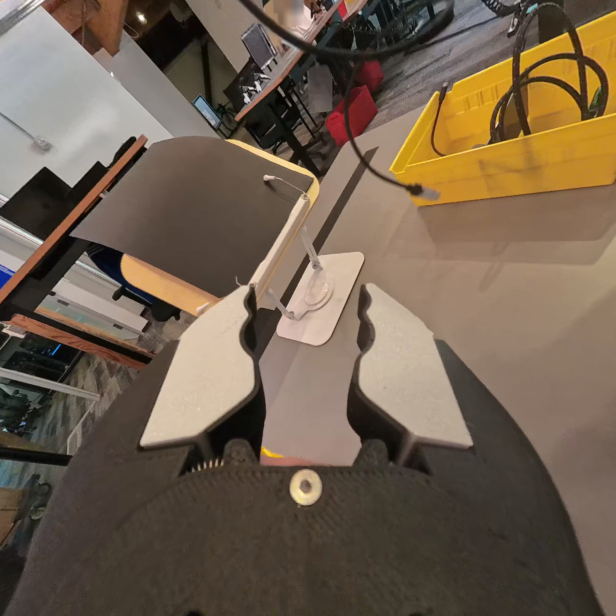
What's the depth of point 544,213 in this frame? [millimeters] 362 millimeters.
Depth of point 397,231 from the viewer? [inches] 20.8 inches.
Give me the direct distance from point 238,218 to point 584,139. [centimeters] 46.7 centimeters.
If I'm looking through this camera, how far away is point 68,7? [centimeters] 406.2 centimeters.
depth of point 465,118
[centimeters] 49.4 centimeters.
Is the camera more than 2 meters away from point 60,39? Yes.
